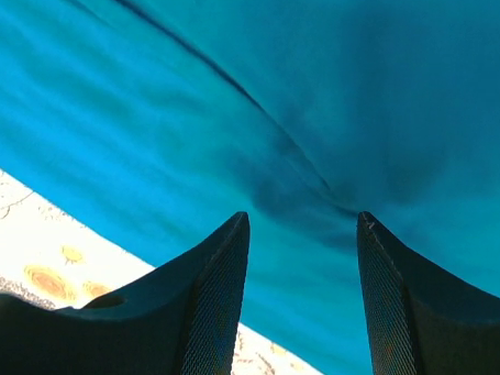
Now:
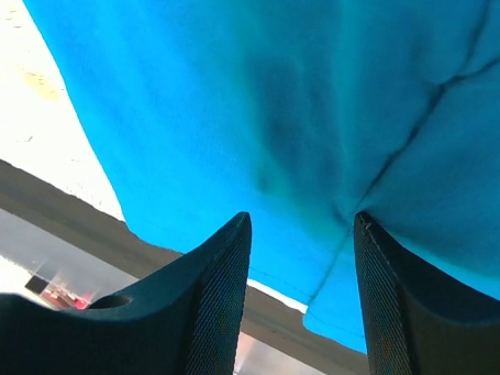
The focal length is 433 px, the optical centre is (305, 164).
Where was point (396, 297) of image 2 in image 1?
on the gripper
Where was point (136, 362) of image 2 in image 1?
on the gripper
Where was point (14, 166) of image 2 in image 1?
out of view
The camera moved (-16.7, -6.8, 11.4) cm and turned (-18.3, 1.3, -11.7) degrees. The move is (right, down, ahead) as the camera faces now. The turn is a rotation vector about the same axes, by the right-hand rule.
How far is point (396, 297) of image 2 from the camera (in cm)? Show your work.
Same point in image 1: it moves with the camera, so can't triangulate
Depth by eye ≈ 8.0 cm
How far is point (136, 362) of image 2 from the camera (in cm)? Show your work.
Same point in image 1: it moves with the camera, so can't triangulate
Depth by eye ≈ 5.2 cm
